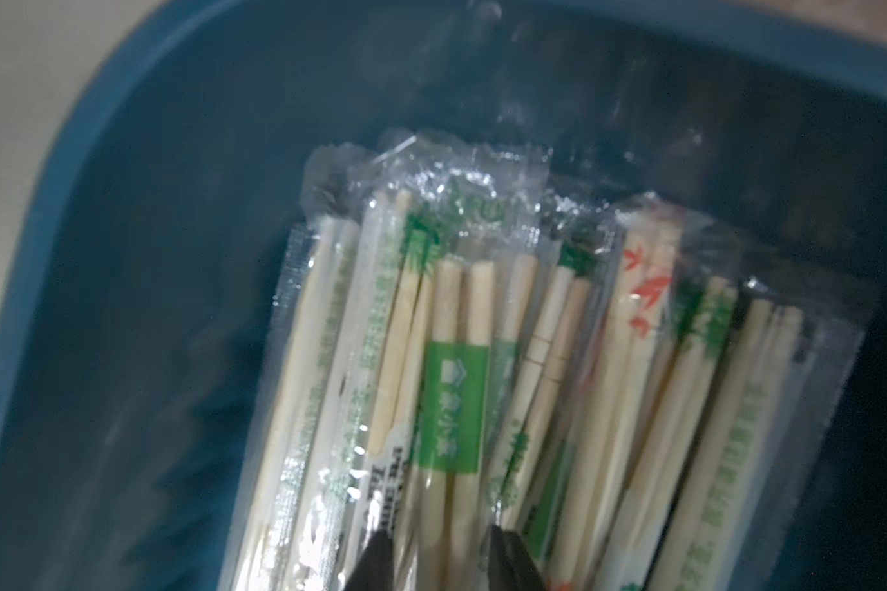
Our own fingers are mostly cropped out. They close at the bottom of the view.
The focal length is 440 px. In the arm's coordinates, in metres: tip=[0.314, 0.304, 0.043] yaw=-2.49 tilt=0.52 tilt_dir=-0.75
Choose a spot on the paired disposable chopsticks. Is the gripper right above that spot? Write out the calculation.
Paired disposable chopsticks: pixel (602, 407)
Where the gripper would land: (446, 557)
Error right in the picture: about 0.036 m
Error up in the picture: about 0.032 m
Picture right, in the arm's axes = (cos(yaw), sin(yaw)) = (cos(-2.49), sin(-2.49)) = (-0.795, -0.606)
Picture up, in the arm's axes = (-sin(yaw), cos(yaw)) = (0.606, -0.795)
Move = error right * picture right + error up * picture up = 0.036 * (-0.795, -0.606) + 0.032 * (0.606, -0.795) = (-0.009, -0.047) m
Target = tip + move = (0.314, 0.304) + (-0.009, -0.047) = (0.305, 0.257) m
Distance to move = sqrt((-0.009)^2 + (-0.047)^2) = 0.048 m
Lined up (within 0.02 m)? 0.048 >= 0.02, so no
